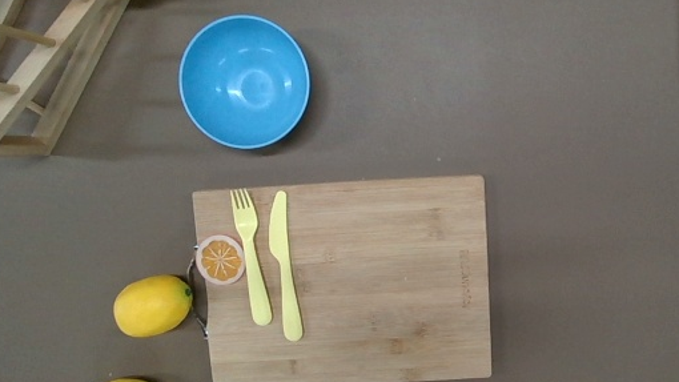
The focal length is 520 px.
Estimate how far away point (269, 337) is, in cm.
59.4
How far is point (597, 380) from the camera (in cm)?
61.1
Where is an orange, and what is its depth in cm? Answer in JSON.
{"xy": [220, 264], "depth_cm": 58.1}
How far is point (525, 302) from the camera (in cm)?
60.2
